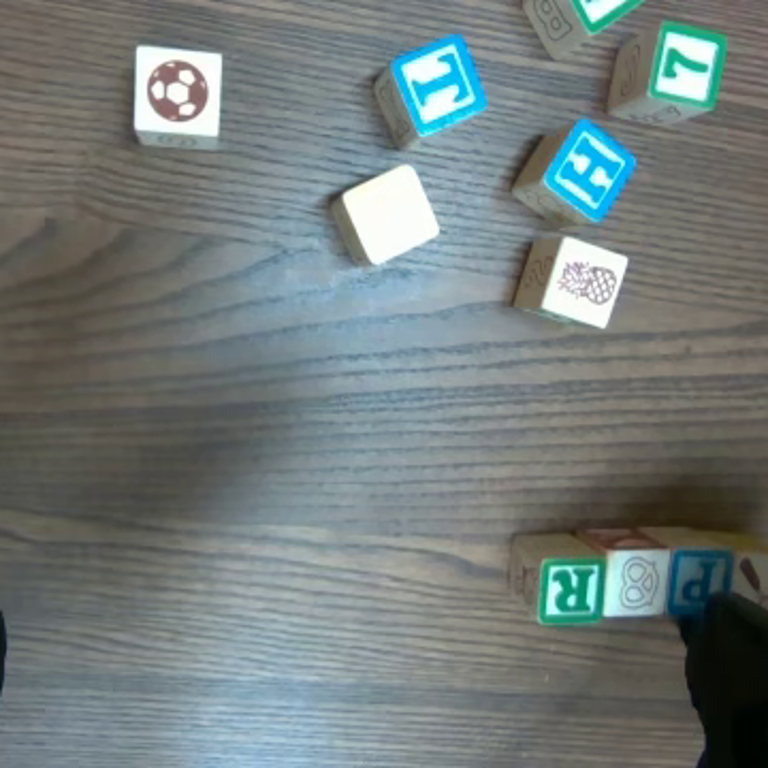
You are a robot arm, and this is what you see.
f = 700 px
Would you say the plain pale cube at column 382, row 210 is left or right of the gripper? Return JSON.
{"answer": "right"}
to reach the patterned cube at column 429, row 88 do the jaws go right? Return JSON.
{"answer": true}
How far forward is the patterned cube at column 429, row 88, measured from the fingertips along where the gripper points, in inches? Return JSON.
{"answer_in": 8.4}
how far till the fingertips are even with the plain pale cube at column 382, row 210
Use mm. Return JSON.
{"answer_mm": 196}
